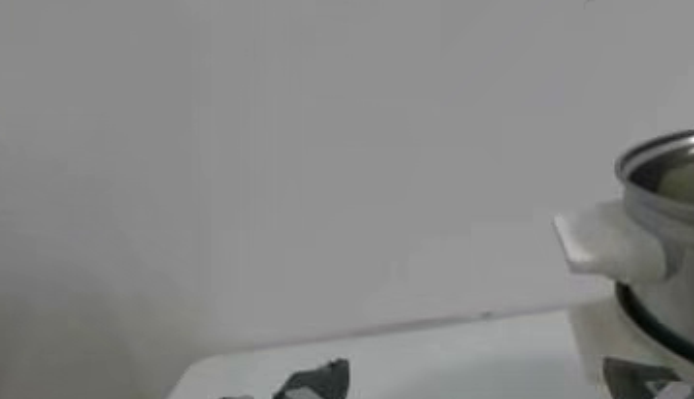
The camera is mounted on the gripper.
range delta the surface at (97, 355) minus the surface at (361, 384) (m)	0.139
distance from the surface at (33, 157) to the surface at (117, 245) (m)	0.115
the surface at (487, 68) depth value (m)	0.627
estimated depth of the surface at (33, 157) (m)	0.687
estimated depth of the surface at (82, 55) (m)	0.658
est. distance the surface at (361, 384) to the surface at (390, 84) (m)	0.292
